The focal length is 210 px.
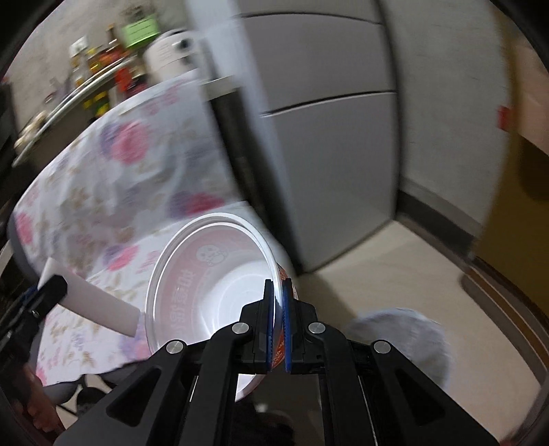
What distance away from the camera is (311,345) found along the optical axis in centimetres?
7.4

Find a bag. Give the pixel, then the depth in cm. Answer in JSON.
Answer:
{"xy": [405, 343], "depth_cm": 37.4}

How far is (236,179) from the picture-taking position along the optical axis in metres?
0.705

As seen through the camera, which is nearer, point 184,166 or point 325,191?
point 184,166

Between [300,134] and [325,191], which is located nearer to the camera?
[300,134]

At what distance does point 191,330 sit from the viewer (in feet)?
0.553

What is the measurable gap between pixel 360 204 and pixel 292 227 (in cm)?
28.8

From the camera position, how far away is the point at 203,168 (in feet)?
1.514

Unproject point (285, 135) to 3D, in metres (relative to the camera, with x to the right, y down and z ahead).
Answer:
(0.022, -0.245, 0.482)

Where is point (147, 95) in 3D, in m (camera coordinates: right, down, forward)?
(-0.314, -0.338, 0.359)

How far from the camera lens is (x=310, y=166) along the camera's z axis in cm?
56.3

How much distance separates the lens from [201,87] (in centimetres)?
38.5

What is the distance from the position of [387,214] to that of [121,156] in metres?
1.013

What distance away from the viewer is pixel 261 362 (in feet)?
0.209

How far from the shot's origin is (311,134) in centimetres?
51.1

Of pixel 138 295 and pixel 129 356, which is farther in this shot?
pixel 138 295

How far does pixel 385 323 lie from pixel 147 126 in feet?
2.275

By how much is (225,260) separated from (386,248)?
81.6 cm
